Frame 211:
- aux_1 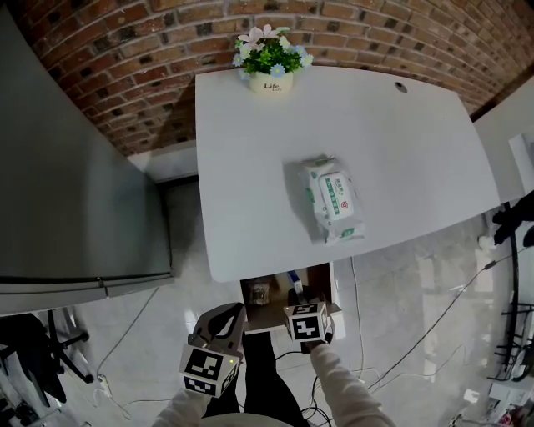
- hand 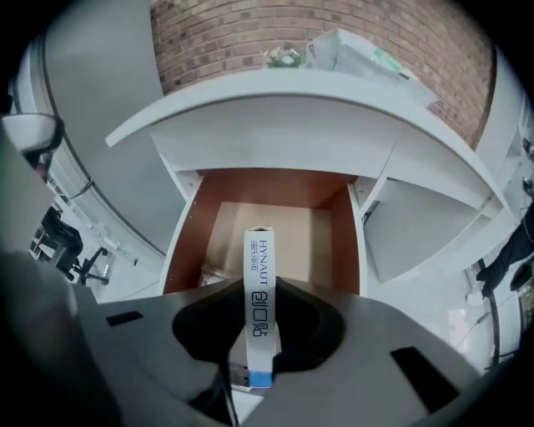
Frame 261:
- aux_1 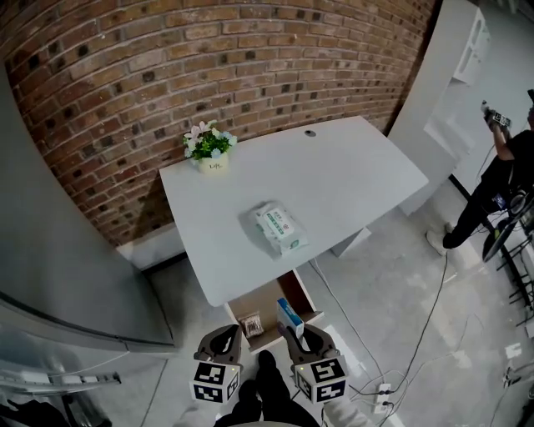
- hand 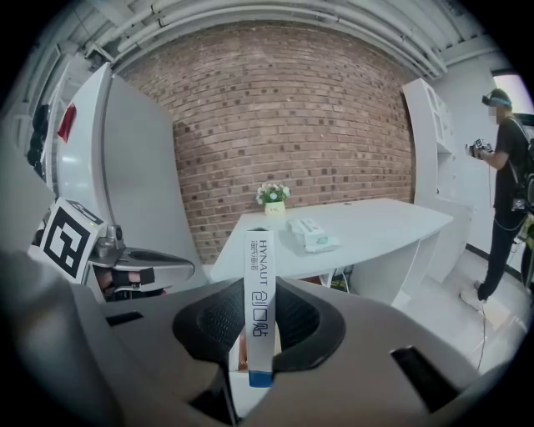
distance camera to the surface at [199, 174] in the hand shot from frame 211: 0.228m
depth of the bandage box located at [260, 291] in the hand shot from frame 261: 0.084m
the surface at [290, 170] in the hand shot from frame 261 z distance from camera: 0.796m
